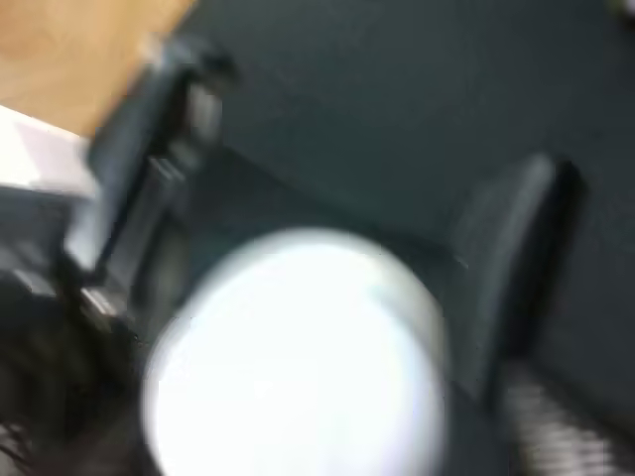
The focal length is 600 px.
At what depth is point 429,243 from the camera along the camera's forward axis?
1.515 ft

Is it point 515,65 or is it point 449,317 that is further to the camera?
point 515,65

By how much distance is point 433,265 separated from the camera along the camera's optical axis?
1.495 feet

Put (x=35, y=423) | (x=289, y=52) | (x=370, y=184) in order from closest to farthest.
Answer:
1. (x=35, y=423)
2. (x=370, y=184)
3. (x=289, y=52)

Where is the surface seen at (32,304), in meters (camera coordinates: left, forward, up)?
(0.098, 0.208, -0.022)

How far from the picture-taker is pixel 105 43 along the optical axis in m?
1.152

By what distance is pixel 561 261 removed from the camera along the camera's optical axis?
1.364 feet

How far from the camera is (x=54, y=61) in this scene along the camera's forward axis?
1262 millimetres

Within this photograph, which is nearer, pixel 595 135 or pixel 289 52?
pixel 595 135

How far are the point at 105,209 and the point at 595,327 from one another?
32.7 cm

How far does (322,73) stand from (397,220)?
0.543 feet

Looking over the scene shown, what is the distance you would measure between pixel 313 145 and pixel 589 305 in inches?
10.32

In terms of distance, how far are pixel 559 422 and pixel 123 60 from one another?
121.2 cm

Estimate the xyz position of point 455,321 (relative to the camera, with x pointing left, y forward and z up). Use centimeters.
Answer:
(-9.2, 41.0, -5.6)

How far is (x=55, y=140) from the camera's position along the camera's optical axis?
140.6 cm

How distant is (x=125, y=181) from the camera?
0.194 m

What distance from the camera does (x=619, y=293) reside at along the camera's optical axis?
396 mm

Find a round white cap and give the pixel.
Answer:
[299,368]
